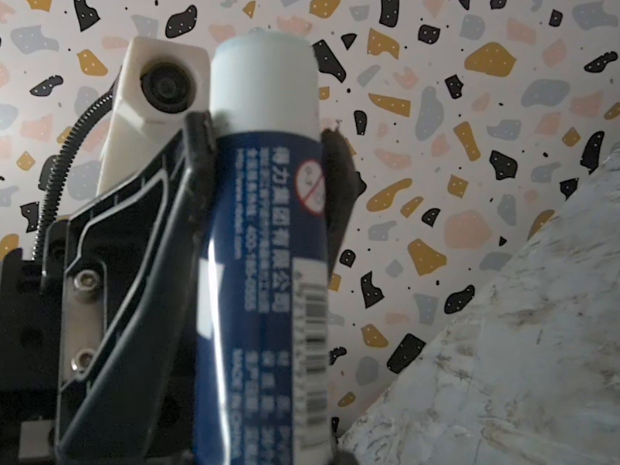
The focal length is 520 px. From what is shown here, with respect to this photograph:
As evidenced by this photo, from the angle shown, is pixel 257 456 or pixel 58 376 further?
pixel 58 376

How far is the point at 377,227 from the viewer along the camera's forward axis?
0.706 m

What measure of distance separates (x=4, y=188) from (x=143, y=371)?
64.1 cm

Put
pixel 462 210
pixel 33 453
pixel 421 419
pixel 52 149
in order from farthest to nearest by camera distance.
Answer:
pixel 462 210, pixel 52 149, pixel 421 419, pixel 33 453

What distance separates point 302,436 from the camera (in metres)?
0.089

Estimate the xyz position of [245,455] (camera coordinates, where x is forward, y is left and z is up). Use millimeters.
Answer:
(87, 11, -33)

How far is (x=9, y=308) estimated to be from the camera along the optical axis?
0.467 feet

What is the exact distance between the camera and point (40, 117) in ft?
2.055

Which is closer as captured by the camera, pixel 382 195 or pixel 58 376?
pixel 58 376

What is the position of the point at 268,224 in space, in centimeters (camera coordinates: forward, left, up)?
(9.2, 0.8, 0.2)

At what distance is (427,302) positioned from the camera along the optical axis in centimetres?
73.2

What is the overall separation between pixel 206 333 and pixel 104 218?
0.181ft

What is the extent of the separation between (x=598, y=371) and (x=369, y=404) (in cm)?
34.4

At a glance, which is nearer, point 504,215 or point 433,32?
point 433,32

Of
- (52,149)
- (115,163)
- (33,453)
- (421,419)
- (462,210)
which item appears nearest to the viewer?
(33,453)

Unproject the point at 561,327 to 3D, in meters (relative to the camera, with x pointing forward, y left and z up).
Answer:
(0.529, -0.235, -0.081)

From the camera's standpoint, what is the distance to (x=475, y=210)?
0.715 meters

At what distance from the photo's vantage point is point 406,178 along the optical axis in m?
0.697

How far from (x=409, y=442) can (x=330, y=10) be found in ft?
1.571

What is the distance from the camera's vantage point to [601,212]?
0.593 m

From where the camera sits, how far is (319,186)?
100mm

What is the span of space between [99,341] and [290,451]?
0.071 m

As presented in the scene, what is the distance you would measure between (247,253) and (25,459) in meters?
0.092
